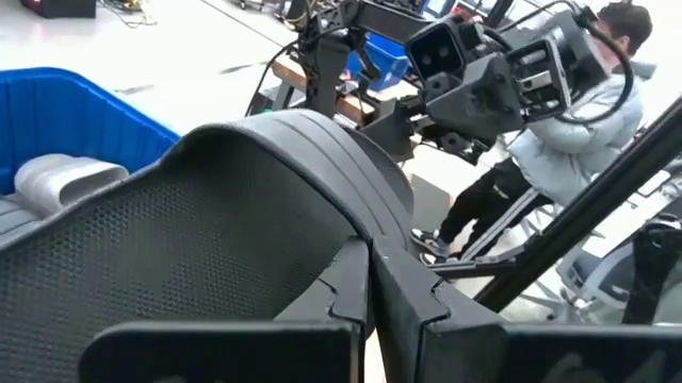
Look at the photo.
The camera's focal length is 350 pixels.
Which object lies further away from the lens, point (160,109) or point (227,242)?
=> point (160,109)
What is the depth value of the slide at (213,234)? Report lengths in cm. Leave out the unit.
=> 12.4
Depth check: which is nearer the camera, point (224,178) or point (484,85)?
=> point (224,178)
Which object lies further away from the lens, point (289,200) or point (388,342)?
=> point (289,200)
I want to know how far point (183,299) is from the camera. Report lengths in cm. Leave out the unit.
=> 11.1
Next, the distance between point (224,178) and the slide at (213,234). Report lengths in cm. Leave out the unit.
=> 2.2
